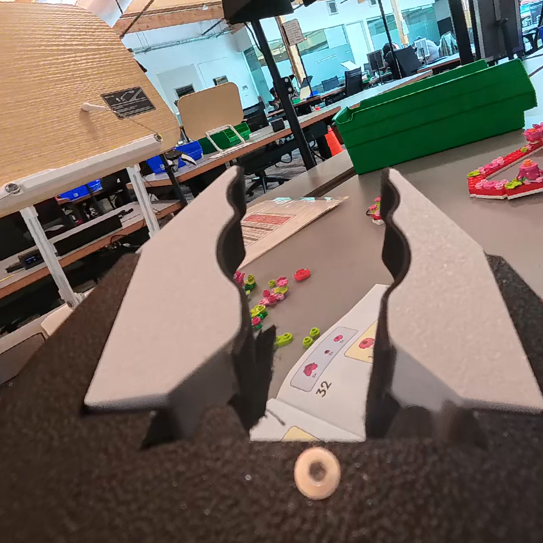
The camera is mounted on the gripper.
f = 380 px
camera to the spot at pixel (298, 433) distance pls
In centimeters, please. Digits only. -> 20.7
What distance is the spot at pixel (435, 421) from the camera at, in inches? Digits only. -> 2.7
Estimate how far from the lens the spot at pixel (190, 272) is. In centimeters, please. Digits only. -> 9.0
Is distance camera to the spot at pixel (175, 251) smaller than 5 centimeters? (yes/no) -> No.
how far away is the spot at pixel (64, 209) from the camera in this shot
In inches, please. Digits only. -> 137.3
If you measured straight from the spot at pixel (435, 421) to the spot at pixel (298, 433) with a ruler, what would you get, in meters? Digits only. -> 0.148
